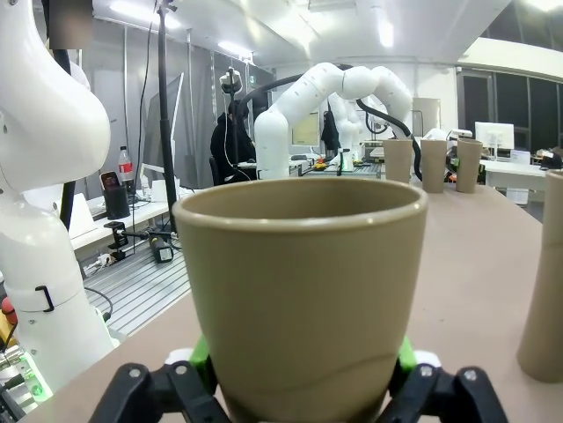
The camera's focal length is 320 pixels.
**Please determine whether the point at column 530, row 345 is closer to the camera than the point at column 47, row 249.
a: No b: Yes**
b

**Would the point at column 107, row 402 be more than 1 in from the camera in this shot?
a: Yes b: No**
a

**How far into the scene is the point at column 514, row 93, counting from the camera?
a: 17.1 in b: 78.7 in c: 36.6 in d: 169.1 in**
d

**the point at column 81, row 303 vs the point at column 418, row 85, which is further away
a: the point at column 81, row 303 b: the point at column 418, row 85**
b

